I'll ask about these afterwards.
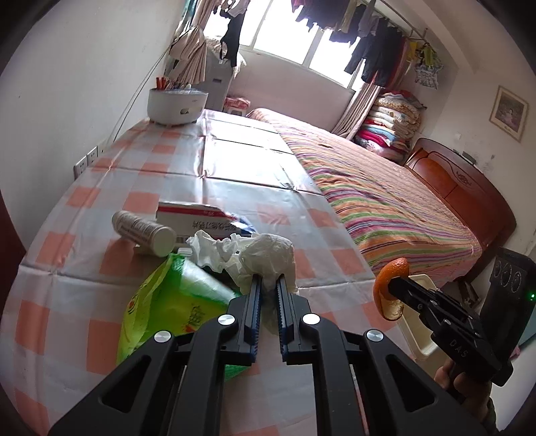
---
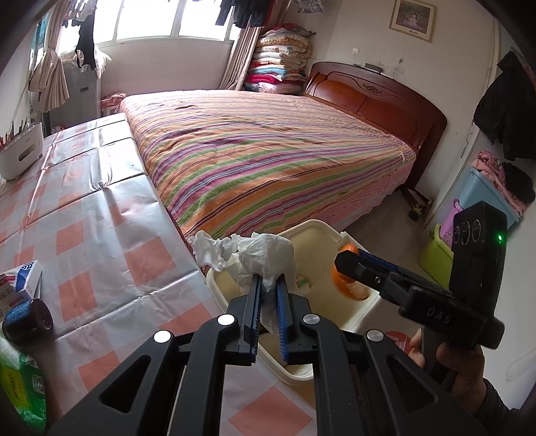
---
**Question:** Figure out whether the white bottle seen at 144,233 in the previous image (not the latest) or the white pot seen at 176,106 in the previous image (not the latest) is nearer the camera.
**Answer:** I'd say the white bottle.

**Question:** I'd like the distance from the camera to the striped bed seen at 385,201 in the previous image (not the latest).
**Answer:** 63.2 centimeters or so.

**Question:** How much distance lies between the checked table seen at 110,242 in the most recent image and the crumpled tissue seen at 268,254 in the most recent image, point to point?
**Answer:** That's roughly 24.2 centimeters.

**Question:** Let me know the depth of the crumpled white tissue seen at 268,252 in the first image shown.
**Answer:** Its depth is about 11.8 centimeters.

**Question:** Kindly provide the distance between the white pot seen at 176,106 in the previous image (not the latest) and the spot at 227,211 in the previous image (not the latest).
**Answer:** 44.5 centimeters

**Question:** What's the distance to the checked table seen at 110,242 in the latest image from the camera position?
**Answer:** I'd estimate 22.4 centimeters.

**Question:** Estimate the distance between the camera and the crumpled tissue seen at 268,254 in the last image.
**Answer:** Approximately 11.7 centimeters.

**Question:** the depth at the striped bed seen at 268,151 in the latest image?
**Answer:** 49.8 centimeters from the camera.

